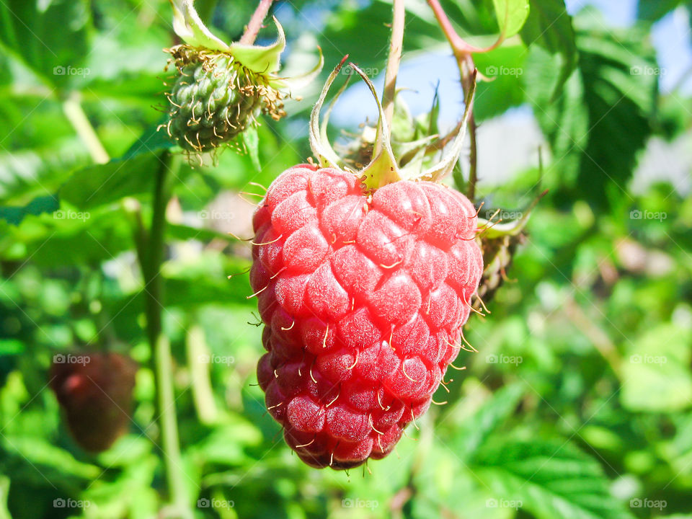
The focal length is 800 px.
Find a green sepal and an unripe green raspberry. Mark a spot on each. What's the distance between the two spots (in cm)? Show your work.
Green sepal: pixel (261, 53), depth: about 8.6 cm
Unripe green raspberry: pixel (215, 98), depth: about 8.7 cm
Offset in the image plane: about 0.7 cm
Depth offset = 8.7 - 8.6 = 0.1 cm
Total distance = sqrt(offset in the image plane^2 + depth offset^2) = sqrt(0.7^2 + 0.1^2) = 0.7 cm
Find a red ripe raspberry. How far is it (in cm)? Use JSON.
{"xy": [358, 307], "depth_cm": 7.9}
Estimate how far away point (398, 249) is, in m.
0.078
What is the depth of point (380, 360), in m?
0.079
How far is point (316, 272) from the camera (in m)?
0.078
